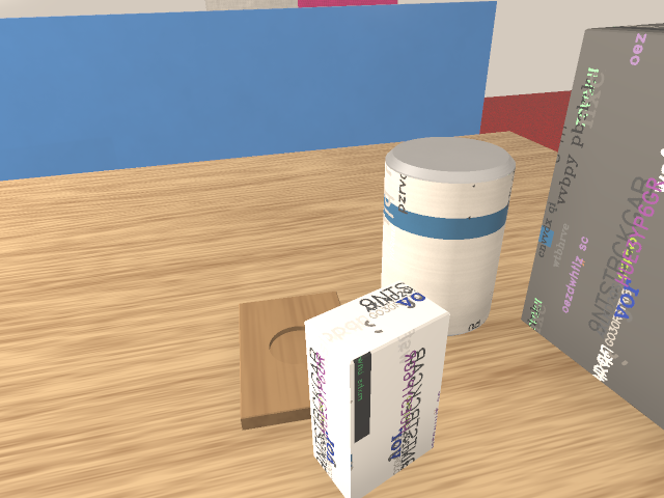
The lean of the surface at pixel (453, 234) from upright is 0°.
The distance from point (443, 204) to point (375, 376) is 112 mm.
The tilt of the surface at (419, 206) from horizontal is 90°.
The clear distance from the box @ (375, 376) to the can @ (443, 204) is 61 mm.
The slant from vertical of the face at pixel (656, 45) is 0°.
